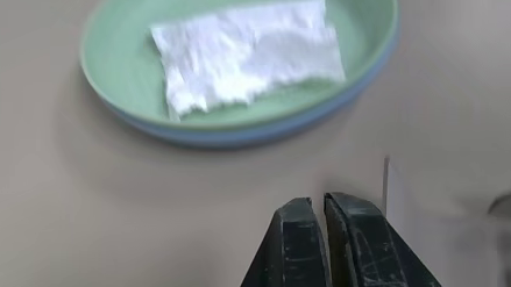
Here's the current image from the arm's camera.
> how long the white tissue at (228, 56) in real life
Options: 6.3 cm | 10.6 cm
10.6 cm
